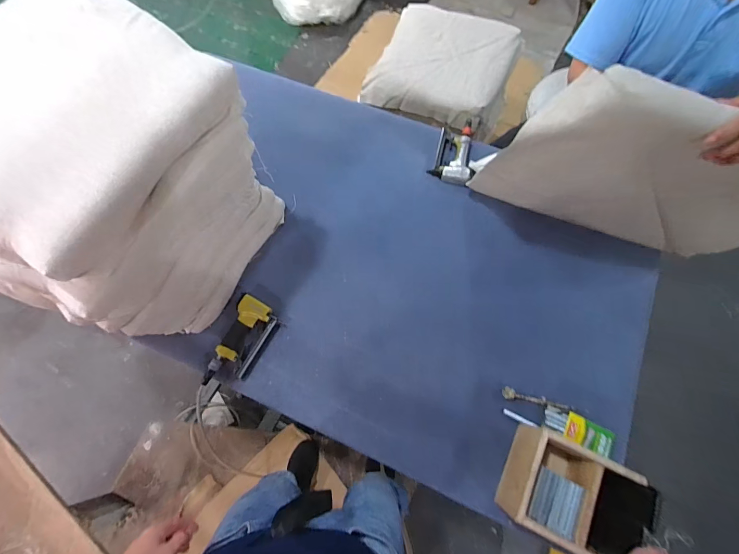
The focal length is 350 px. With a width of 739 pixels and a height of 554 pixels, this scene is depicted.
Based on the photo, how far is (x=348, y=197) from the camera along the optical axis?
1.094m

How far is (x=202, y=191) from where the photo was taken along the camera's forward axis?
2.258ft

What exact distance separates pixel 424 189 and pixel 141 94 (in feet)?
2.466

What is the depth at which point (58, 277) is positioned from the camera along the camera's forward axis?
51.9cm

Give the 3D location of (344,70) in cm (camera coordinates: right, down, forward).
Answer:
(-15.9, -129.9, 221.0)

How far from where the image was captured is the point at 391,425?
2.886 feet

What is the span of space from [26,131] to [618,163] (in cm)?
110.0

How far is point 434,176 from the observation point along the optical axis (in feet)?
3.667

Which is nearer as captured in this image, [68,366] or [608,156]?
[608,156]

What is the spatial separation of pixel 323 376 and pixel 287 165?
2.200ft

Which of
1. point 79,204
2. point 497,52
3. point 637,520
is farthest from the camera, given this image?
point 497,52

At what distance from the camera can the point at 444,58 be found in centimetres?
150.3

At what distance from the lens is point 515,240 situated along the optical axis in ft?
3.420

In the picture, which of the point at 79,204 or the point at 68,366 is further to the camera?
the point at 68,366

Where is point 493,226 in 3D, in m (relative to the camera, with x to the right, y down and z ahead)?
(0.371, -0.150, 1.049)

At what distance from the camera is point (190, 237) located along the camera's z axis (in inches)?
29.78

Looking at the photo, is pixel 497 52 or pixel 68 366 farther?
pixel 68 366

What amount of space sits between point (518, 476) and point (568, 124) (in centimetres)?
71.9

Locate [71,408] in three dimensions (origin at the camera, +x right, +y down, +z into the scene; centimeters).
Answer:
(-134.6, 59.5, 158.3)

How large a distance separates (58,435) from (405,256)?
175.3 centimetres

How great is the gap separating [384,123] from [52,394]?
1.882m

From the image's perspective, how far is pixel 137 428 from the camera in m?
1.588

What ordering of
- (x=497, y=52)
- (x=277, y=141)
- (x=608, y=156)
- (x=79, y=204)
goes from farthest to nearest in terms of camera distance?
(x=497, y=52) > (x=277, y=141) > (x=608, y=156) > (x=79, y=204)
